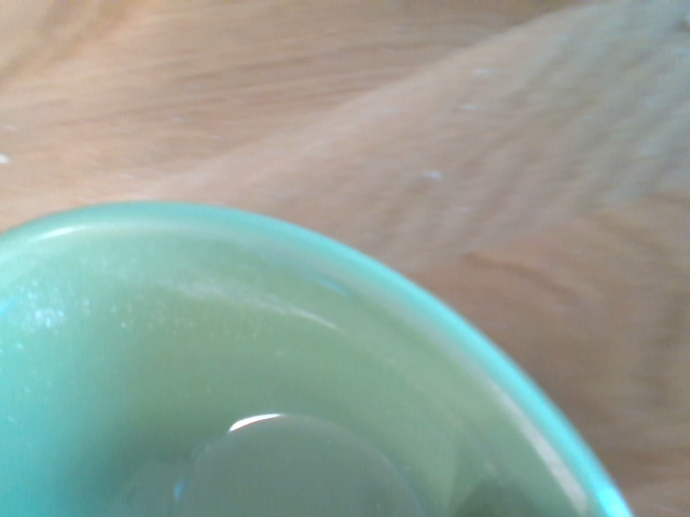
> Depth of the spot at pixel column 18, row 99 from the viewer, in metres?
0.198 metres
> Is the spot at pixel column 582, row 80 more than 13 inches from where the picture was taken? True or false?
false
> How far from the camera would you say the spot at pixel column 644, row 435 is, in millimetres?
145 millimetres
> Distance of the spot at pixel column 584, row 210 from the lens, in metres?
0.151 metres
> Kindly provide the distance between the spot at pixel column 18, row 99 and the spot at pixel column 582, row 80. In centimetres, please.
16.0 centimetres
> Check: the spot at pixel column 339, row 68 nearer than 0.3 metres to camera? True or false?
true
